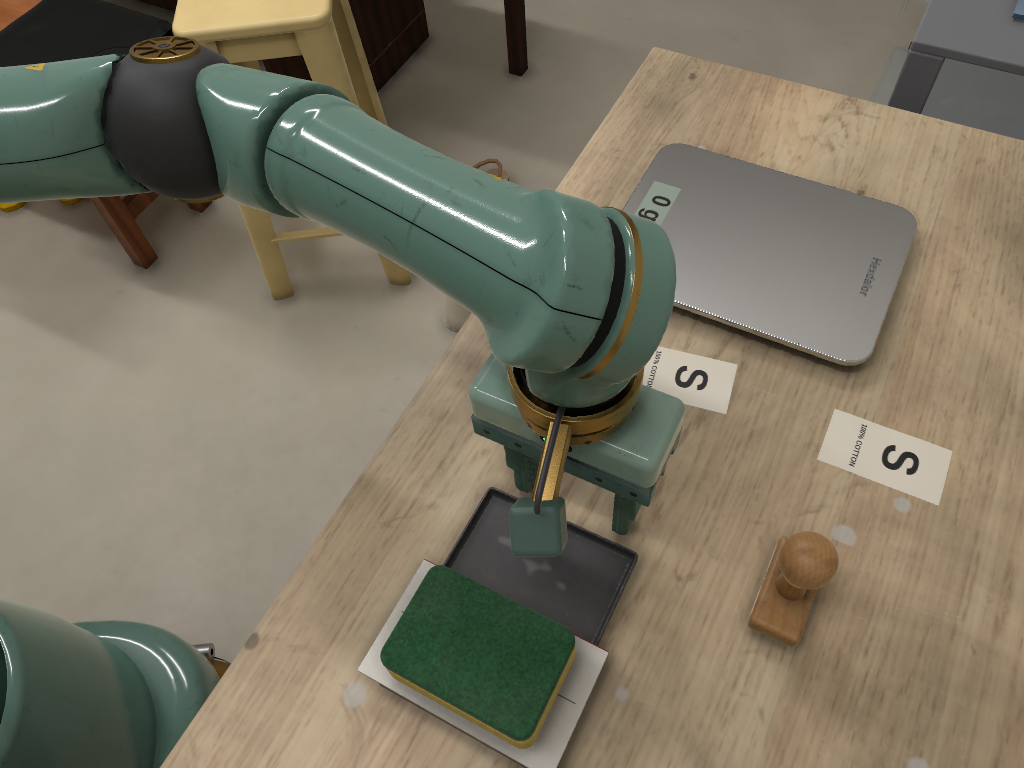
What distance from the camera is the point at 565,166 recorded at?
1997 mm

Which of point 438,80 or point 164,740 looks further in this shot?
point 438,80

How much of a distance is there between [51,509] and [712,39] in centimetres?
199.4

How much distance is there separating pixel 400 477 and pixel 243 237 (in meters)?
1.53

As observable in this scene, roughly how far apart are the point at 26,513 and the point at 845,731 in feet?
5.17

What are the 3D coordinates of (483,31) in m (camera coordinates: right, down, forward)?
(-0.082, -1.013, 2.322)

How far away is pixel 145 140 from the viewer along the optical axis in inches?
17.92

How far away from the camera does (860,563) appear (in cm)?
51.4

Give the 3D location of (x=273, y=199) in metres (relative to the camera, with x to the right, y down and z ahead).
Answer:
(-0.136, -0.105, 0.460)

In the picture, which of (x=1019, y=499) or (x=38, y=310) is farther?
(x=38, y=310)

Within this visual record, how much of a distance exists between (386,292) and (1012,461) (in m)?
1.43

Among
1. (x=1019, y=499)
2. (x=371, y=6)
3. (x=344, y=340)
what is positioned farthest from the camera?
(x=371, y=6)

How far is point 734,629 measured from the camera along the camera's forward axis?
49.6cm

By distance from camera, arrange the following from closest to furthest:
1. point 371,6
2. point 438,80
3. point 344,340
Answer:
point 344,340
point 371,6
point 438,80

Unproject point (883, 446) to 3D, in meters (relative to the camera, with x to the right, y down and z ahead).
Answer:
(0.256, 0.043, 0.556)

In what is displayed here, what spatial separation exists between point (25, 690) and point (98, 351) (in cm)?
106.7

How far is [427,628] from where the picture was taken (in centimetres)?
45.4

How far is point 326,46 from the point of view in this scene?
134.6 cm

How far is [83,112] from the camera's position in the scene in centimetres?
45.5

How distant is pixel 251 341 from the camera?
1.76 meters

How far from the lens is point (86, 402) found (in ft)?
5.56

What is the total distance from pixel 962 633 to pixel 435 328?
4.463ft

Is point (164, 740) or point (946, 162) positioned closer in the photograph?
point (946, 162)
